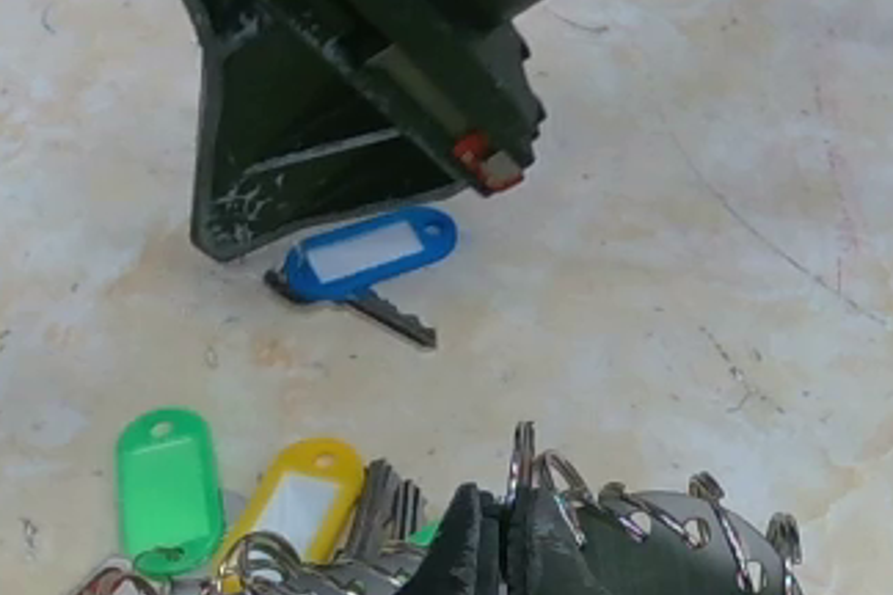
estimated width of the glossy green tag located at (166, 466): 2.2 cm.
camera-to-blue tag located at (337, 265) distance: 28.4 cm.
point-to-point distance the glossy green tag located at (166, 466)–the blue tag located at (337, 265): 7.0 cm.
